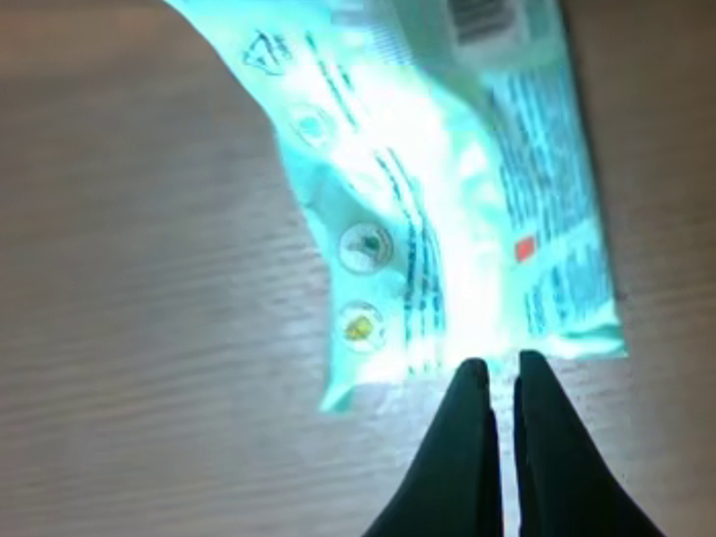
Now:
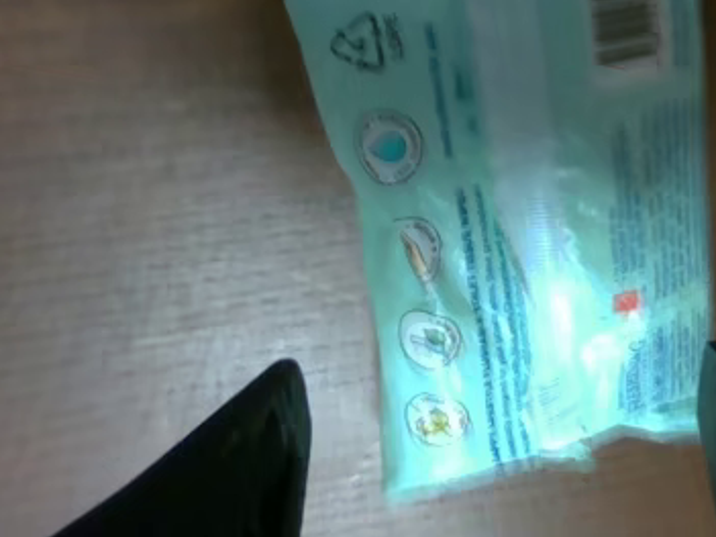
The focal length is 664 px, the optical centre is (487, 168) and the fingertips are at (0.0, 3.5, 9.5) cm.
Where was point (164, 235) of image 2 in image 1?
[222, 249]
